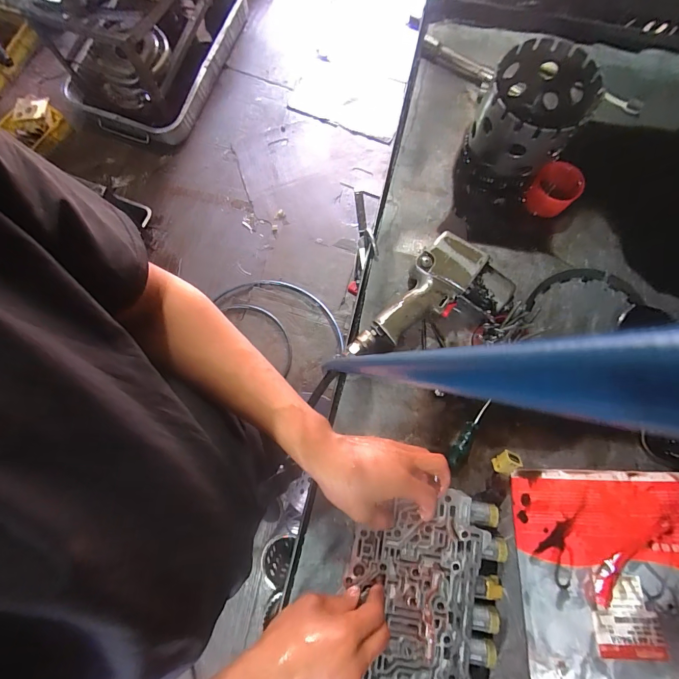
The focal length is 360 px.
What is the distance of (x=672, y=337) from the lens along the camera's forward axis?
0.497m

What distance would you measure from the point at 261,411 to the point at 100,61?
1.956 m

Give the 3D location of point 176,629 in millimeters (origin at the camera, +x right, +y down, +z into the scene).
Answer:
(-117, 208, 261)

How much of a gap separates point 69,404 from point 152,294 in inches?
6.38

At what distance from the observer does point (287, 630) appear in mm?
319

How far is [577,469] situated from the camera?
515 mm

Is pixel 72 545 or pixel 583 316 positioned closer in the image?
pixel 72 545

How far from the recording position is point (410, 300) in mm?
505

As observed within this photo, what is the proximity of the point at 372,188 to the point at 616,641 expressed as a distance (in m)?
1.493

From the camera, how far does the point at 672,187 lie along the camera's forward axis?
0.669 metres

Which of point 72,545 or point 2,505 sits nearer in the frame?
point 2,505

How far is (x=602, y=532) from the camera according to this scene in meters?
0.490

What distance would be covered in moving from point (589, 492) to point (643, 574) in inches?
4.78

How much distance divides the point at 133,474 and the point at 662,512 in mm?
647

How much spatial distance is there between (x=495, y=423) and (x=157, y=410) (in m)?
0.457

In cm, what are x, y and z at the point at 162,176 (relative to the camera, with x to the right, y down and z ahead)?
(-78.1, -71.8, 160.6)

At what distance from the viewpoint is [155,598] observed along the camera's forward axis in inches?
9.21

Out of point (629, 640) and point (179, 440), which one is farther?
point (629, 640)

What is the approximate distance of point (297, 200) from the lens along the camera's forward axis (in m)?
1.548

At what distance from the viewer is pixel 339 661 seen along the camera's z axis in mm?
304

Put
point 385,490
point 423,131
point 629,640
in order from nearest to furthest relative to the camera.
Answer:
point 385,490, point 629,640, point 423,131

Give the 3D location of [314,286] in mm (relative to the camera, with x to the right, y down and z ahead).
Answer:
(-99, -208, 1433)

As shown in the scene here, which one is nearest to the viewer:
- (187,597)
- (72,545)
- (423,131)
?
(72,545)
